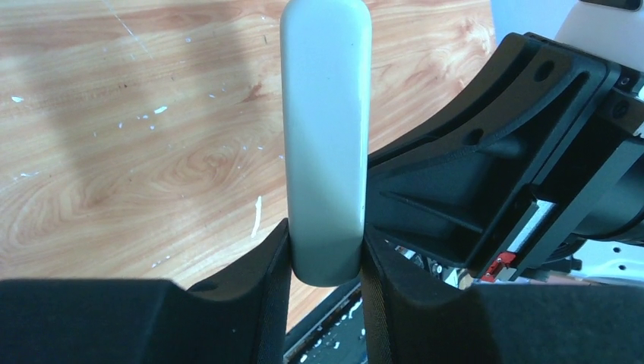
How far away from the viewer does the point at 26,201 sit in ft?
0.574

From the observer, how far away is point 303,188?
0.363 feet

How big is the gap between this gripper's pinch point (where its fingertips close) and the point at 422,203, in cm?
4.6

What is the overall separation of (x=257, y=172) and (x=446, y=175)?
165mm

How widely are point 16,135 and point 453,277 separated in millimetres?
487

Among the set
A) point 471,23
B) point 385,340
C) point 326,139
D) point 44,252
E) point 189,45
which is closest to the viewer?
point 385,340

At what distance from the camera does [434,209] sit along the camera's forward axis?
5.90 inches

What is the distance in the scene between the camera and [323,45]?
0.310 feet

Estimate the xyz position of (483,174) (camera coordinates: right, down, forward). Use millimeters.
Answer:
(69, -5, 145)

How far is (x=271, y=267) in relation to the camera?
0.091 meters

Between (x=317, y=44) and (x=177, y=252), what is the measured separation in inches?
7.50

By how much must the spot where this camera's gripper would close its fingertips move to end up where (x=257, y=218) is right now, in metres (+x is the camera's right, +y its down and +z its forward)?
(-0.057, 0.008, 0.121)

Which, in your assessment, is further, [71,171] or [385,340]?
[71,171]

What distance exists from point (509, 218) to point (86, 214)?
227 millimetres

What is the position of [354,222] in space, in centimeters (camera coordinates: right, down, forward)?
(0.9, 1.3, 11.7)

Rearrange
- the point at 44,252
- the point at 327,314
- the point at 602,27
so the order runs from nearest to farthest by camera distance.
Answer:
the point at 602,27 → the point at 44,252 → the point at 327,314

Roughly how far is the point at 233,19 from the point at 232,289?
239mm

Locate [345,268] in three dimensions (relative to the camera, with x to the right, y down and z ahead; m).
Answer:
(0.006, 0.031, 0.123)

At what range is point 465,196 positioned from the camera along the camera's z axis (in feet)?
0.496

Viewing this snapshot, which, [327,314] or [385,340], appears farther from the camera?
[327,314]

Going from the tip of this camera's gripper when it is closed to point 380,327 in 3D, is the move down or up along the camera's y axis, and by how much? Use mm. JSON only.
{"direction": "down", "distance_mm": 19}

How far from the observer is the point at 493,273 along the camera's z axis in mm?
151

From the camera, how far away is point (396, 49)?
386mm

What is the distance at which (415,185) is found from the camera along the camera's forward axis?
15.0 cm

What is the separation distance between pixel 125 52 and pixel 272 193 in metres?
0.142

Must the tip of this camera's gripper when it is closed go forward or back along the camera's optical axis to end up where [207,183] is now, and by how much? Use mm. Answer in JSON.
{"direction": "forward", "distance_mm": 92}

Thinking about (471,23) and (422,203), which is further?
(471,23)
